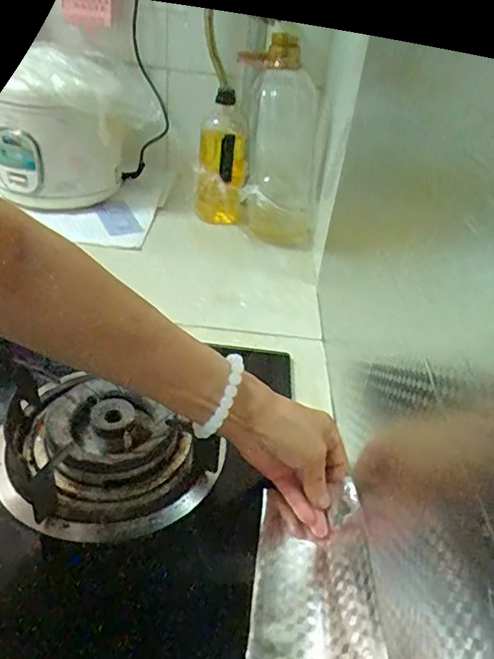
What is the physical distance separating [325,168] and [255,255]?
0.635 feet

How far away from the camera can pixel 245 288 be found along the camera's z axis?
3.000 ft

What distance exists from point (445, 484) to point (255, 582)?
6.90 inches

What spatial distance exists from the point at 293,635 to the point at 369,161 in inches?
22.39

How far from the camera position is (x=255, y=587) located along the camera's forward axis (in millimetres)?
397

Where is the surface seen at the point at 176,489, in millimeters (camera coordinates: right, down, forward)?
(-62, 140, 453)

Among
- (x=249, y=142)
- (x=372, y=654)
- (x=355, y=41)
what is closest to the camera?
(x=372, y=654)

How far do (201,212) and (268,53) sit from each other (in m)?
0.292

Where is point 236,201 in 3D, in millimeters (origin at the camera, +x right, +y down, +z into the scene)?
(-18, -229, 924)

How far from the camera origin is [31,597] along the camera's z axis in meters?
0.400

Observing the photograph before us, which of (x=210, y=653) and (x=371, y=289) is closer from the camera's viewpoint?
(x=210, y=653)

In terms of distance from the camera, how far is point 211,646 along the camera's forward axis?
1.275 feet

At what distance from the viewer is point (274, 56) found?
0.762 metres

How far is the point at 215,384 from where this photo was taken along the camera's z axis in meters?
0.404

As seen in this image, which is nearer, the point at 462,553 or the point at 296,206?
the point at 462,553

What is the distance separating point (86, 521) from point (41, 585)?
0.055m

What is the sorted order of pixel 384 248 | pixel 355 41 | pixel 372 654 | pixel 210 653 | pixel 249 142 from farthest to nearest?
pixel 249 142
pixel 384 248
pixel 355 41
pixel 210 653
pixel 372 654

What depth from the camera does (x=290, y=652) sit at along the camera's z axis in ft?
1.177

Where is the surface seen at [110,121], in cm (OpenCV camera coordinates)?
(-22.6, -34.2, 85.5)

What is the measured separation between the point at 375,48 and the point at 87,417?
507 mm

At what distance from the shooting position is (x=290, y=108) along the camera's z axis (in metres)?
0.861

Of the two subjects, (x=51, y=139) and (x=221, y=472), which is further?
(x=51, y=139)

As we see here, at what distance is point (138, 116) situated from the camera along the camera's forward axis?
87.1 cm
